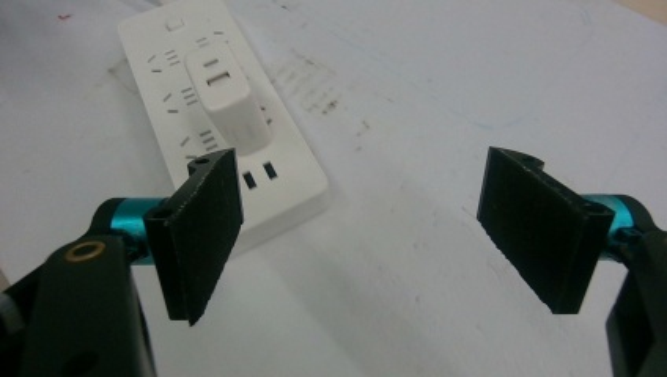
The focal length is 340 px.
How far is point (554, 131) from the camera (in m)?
0.26
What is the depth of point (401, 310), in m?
0.20
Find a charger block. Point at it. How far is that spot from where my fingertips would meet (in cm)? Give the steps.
Where the fingertips would meet: at (360, 208), depth ≈ 11.2 cm
Charger block: at (228, 98), depth ≈ 17.8 cm
Forward = object depth − fingertip depth = 17.8 − 11.2 = 6.6 cm
Right of the fingertips ≈ -6.3 cm
Down from the fingertips ≈ -5.4 cm
Straight-line distance = √(forward² + right² + down²) = √(6.6² + (-6.3)² + (-5.4)²) = 10.6 cm
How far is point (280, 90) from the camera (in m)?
0.28
